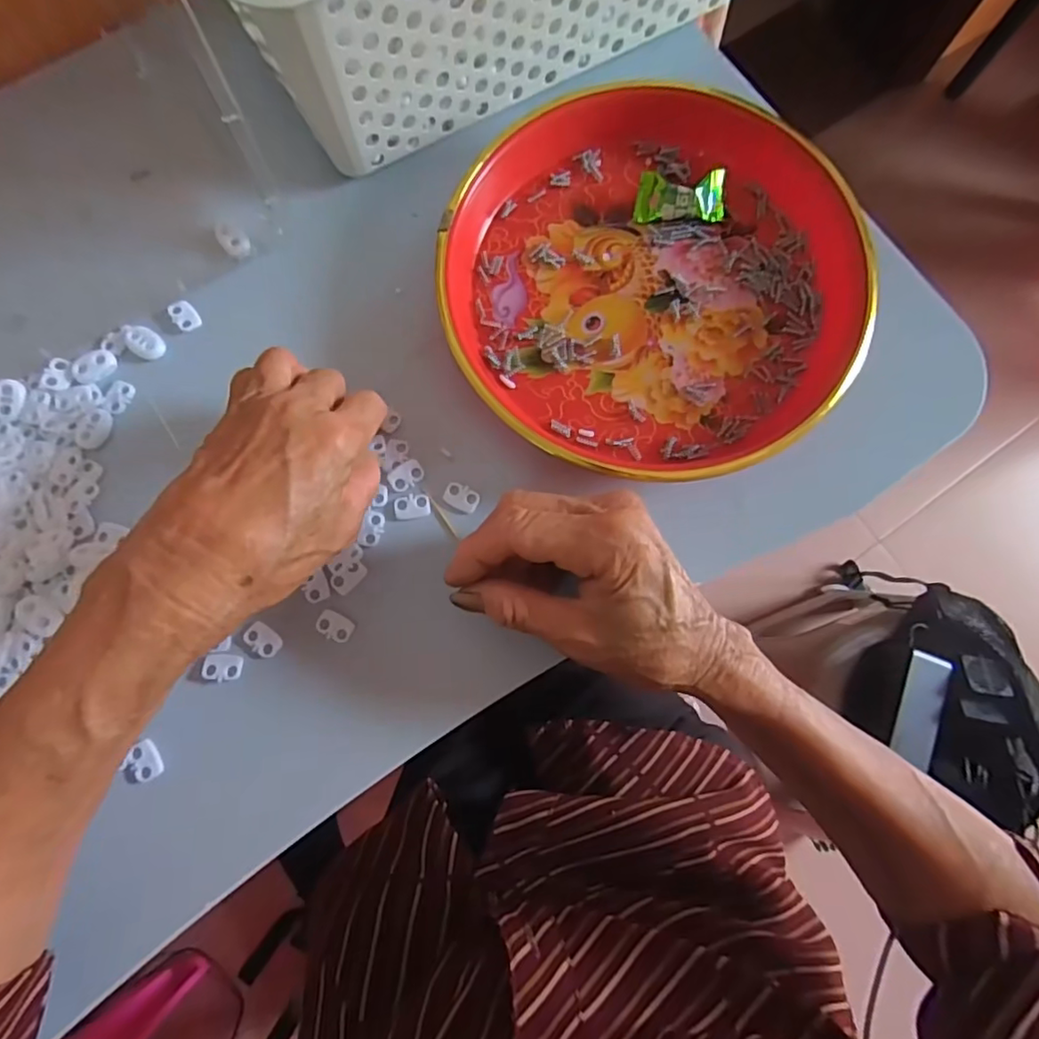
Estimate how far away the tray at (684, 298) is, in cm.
31.2
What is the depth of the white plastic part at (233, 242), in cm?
32.8
